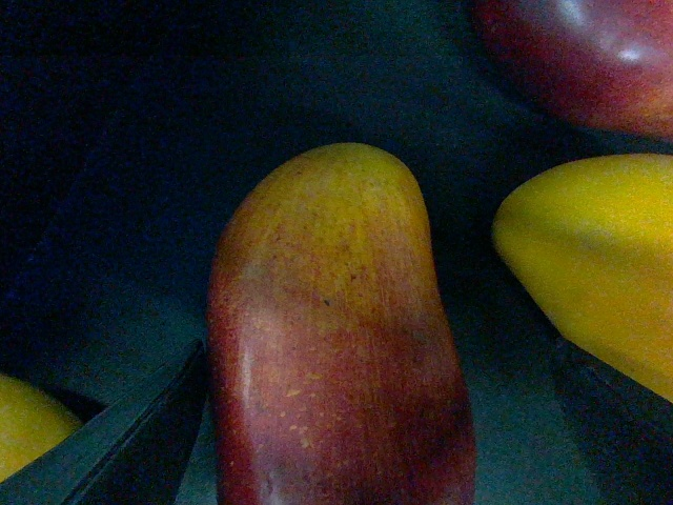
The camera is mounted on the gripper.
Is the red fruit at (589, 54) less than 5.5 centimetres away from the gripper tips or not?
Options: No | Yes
No
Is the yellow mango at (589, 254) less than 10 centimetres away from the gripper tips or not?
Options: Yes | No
Yes
